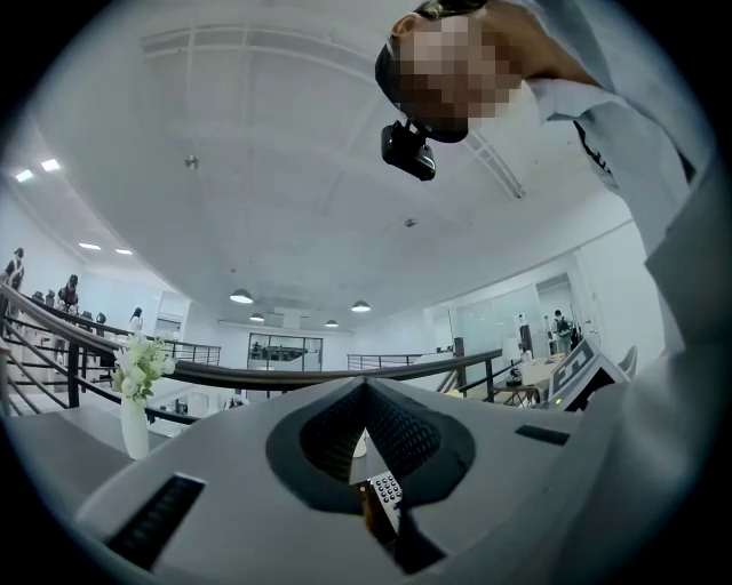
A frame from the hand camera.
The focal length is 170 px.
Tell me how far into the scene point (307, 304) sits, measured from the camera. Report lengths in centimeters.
642 cm
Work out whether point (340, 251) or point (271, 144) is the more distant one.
point (340, 251)
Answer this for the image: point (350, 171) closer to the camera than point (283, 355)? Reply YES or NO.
YES
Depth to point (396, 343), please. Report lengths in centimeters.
510 cm
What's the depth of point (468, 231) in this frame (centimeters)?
310 cm
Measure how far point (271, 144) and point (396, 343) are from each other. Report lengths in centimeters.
536 cm
